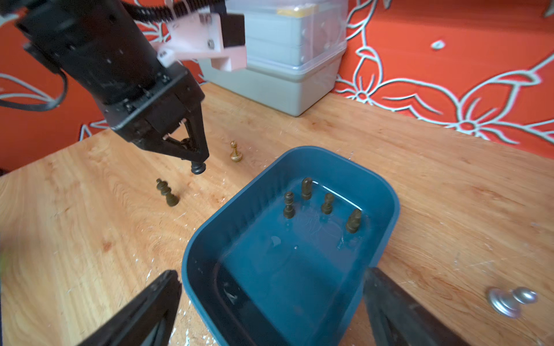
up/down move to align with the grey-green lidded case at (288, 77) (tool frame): up by 6cm
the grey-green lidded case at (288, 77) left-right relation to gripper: right
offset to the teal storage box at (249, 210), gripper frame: left by 3cm, down by 9cm, forward by 16cm
